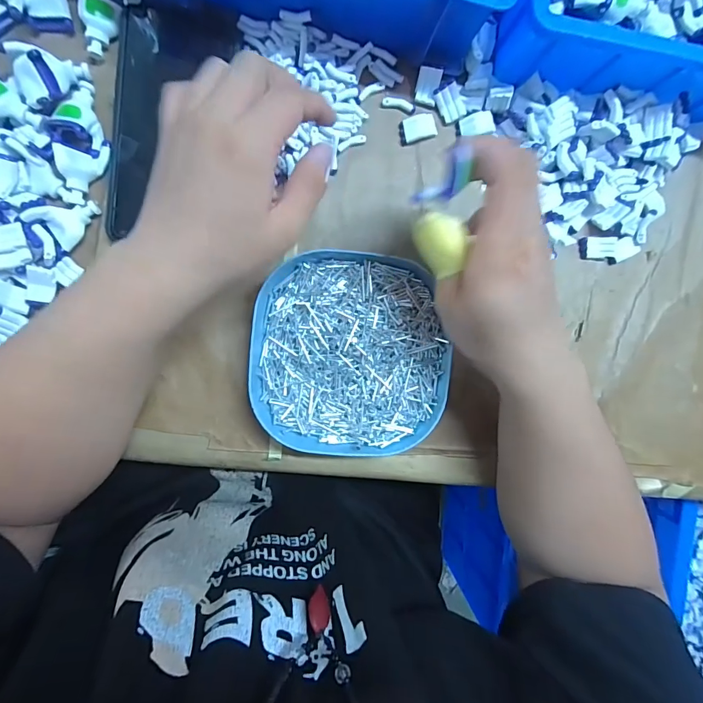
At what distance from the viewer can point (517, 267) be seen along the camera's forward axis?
20.4 cm

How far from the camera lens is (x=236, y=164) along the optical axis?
190mm

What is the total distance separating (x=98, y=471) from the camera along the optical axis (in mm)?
273

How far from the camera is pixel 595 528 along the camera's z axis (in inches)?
10.50

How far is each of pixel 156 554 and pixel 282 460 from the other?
0.335 feet

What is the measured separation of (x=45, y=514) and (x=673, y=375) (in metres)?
0.495

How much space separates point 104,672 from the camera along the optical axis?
17.4 centimetres

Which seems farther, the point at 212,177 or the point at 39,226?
the point at 39,226

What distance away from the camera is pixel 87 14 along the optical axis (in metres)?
0.265

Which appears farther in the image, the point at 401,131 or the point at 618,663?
the point at 401,131

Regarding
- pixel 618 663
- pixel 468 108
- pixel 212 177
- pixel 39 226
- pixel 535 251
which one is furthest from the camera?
pixel 468 108

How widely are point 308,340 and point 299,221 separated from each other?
0.306 feet

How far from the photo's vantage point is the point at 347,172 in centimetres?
30.1

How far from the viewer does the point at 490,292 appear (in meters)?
0.210

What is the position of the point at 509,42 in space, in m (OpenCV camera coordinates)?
(0.114, -0.223, 0.285)

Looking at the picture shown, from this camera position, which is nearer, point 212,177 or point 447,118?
point 212,177

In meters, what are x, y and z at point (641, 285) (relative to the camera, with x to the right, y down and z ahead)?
(0.246, -0.056, 0.335)

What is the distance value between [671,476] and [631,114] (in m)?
0.307

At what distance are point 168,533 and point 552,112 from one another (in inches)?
16.17

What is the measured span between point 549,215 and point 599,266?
68 millimetres

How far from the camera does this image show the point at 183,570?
252mm

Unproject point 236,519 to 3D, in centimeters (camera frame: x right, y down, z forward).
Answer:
(-9.0, 13.2, 30.9)

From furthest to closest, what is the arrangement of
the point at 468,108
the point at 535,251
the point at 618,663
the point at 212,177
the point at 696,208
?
the point at 696,208 → the point at 468,108 → the point at 618,663 → the point at 535,251 → the point at 212,177
